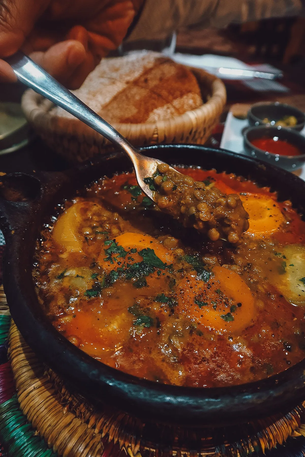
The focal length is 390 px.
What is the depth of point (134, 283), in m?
0.247
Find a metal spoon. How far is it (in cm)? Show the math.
Location: (80, 113)
Endpoints: (10, 56), (176, 172)
Apparent size = sqrt((176 - 10)**2 + (172 - 56)**2) = 203 px
True size ~ 14.6 cm
Distance = focal length * true size / apparent size = 390 * 14.6 / 203 = 28.0 cm
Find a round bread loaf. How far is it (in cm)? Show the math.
Location: (139, 90)
Endpoints: (55, 108), (198, 87)
Apparent size = sqrt((198 - 55)**2 + (108 - 87)**2) = 145 px
True size ~ 15.6 cm
Distance = focal length * true size / apparent size = 390 * 15.6 / 145 = 42.0 cm
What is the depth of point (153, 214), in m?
0.298
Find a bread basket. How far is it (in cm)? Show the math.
Location: (136, 134)
Endpoints: (38, 133), (222, 111)
Apparent size = sqrt((222 - 38)**2 + (133 - 111)**2) = 185 px
True size ~ 17.3 cm
Distance = focal length * true size / apparent size = 390 * 17.3 / 185 = 36.5 cm
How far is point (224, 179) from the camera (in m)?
0.333
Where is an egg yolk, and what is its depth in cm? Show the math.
Location: (216, 301)
Endpoints: (177, 291), (253, 310)
Apparent size = sqrt((253 - 177)**2 + (310 - 291)**2) = 78 px
True size ~ 4.7 cm
Distance = focal length * true size / apparent size = 390 * 4.7 / 78 = 23.5 cm
